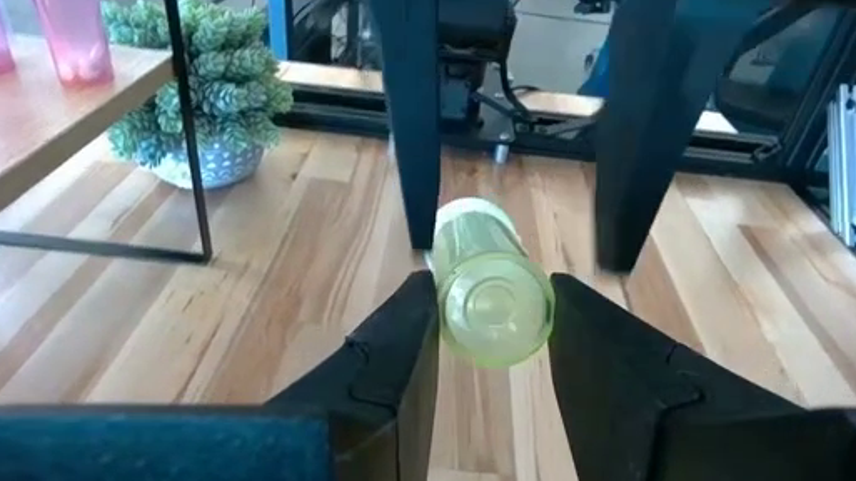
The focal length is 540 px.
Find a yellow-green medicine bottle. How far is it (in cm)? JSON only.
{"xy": [489, 294], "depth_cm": 10.0}
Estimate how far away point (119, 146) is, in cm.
37.6
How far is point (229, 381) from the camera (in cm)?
29.6
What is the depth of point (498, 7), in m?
0.48
